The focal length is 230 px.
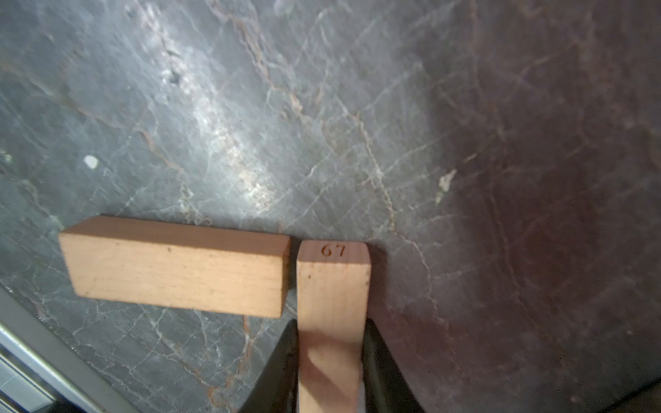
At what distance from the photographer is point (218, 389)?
11.9 cm

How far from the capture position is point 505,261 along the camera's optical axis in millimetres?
90

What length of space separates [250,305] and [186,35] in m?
0.08

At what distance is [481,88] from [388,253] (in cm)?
5.9

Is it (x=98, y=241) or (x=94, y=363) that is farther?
(x=94, y=363)

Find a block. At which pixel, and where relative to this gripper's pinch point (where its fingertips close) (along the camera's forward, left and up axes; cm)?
[332,286], offset (-1.8, -0.1, 2.5)

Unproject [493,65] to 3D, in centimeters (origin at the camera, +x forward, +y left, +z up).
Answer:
(6.9, -4.9, 3.8)

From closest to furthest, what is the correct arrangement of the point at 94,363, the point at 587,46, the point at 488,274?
the point at 587,46 → the point at 488,274 → the point at 94,363

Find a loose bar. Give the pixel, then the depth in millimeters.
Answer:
(178,267), 78 millimeters

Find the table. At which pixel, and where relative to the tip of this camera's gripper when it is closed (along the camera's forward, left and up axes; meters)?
(464, 143), offset (-0.019, -0.045, 0.069)

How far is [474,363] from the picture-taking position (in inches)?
4.20

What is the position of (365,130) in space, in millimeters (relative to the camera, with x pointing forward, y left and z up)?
(76, -12, 22)

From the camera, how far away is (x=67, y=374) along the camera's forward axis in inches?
4.93

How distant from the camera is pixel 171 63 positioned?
7.2 cm

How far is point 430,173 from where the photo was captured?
0.08m

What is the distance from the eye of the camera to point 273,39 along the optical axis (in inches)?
2.70

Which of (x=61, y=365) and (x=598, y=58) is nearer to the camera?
(x=598, y=58)

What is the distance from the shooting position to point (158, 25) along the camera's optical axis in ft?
0.23

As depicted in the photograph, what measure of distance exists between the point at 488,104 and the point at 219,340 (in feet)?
0.45

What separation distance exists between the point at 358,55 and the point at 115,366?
0.17 m
